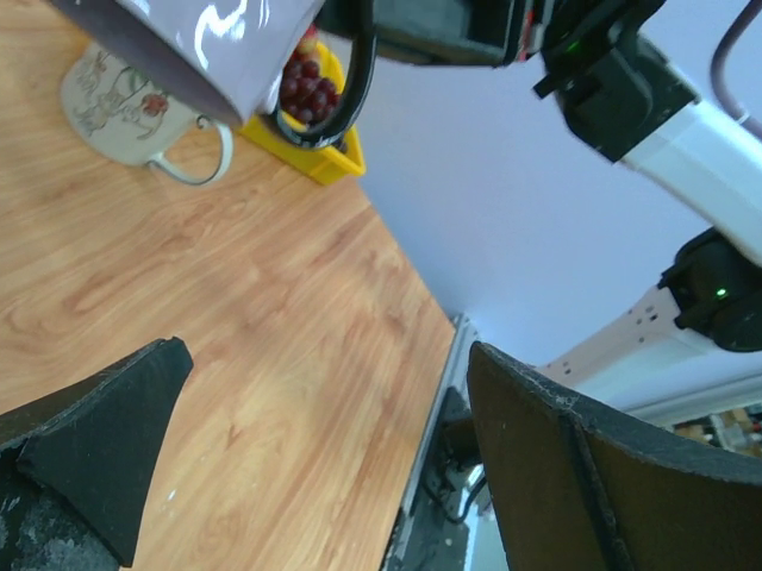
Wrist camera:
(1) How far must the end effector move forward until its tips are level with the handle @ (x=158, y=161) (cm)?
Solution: ~30.6 cm.
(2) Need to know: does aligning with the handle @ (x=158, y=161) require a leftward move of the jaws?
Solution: Yes.
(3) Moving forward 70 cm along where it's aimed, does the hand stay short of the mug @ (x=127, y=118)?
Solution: No.
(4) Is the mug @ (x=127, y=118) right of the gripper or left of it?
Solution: Left.
